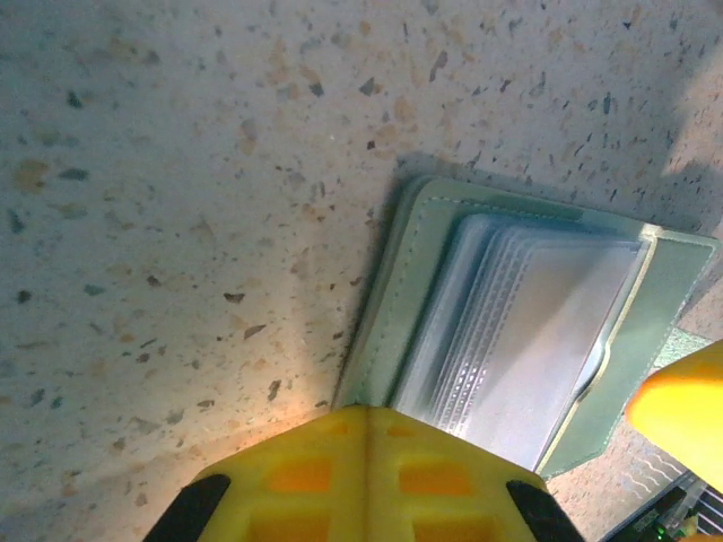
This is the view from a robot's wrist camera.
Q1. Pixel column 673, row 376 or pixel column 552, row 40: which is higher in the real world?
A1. pixel column 673, row 376

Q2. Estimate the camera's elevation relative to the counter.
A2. 5.8 cm

